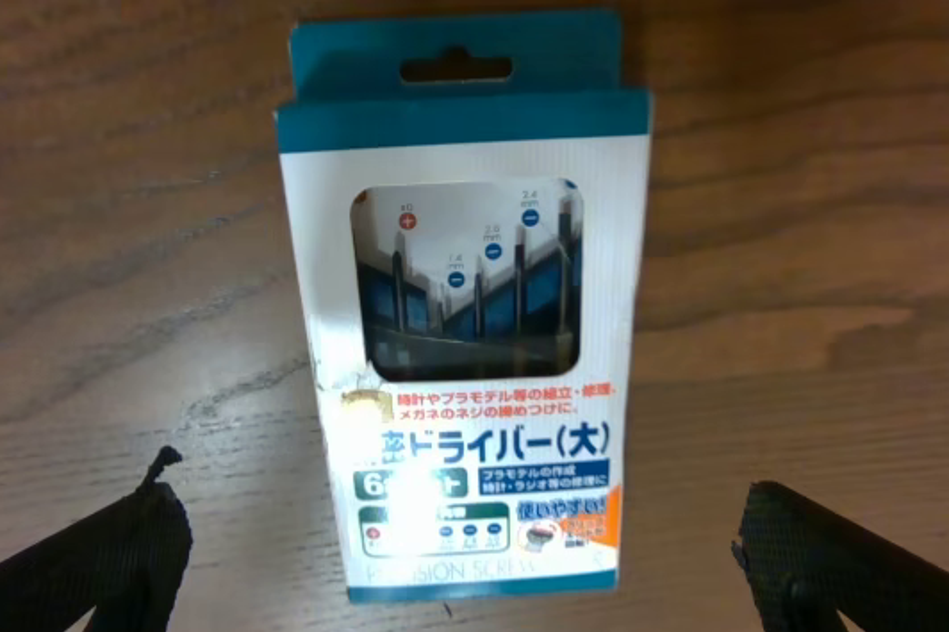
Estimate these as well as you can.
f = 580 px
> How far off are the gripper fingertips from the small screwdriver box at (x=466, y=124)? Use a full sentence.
From the fingertips, the distance to the small screwdriver box comes to 7.7 centimeters.
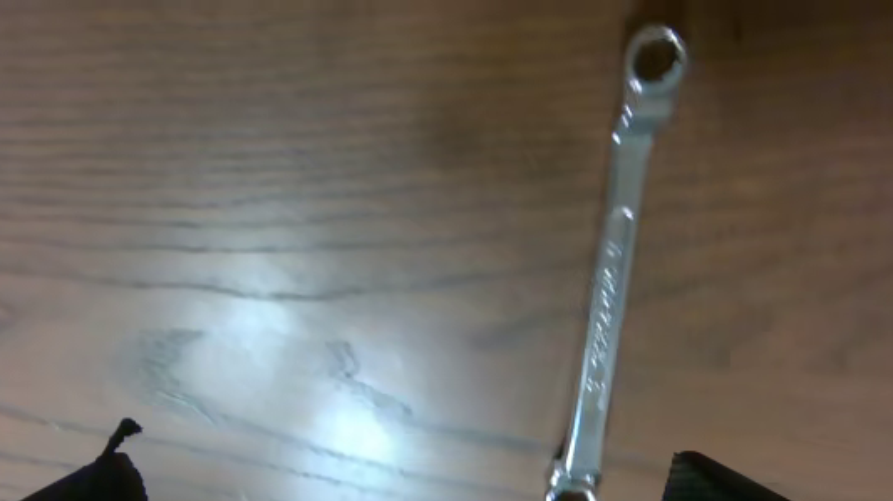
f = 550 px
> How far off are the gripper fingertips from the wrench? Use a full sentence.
From the fingertips, the distance to the wrench comes to 12.5 centimeters.
